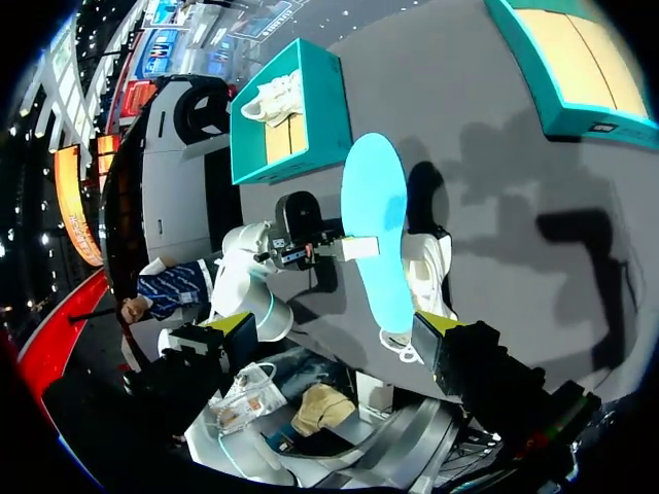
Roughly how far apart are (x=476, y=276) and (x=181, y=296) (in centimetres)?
180.1

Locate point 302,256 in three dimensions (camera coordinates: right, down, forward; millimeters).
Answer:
(-43, 26, 290)

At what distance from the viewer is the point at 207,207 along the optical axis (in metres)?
2.291

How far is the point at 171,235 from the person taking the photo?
193.6cm

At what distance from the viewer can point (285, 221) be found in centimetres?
29.7

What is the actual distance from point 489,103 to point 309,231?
1.265 feet

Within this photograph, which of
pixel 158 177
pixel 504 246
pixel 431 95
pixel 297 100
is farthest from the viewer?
pixel 158 177

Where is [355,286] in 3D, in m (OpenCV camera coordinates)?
(0.054, 0.125, 0.542)

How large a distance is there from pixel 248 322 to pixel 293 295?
0.672 metres

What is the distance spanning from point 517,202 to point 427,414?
81.6 cm

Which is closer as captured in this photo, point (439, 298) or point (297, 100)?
point (439, 298)

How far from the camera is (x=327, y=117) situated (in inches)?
16.05

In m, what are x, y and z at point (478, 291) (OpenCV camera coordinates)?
(0.272, 0.103, 0.338)

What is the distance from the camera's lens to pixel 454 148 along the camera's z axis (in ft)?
1.066

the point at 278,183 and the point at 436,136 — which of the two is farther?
the point at 278,183

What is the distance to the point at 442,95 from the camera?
0.309 meters

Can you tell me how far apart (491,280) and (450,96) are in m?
0.348

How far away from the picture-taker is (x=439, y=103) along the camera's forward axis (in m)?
0.319

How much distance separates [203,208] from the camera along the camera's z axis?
2.244 meters

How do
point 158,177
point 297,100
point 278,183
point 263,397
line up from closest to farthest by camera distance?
point 297,100 < point 278,183 < point 263,397 < point 158,177

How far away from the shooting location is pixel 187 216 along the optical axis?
2.093 metres

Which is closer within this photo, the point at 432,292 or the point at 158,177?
the point at 432,292

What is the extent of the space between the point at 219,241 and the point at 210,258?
0.842 meters
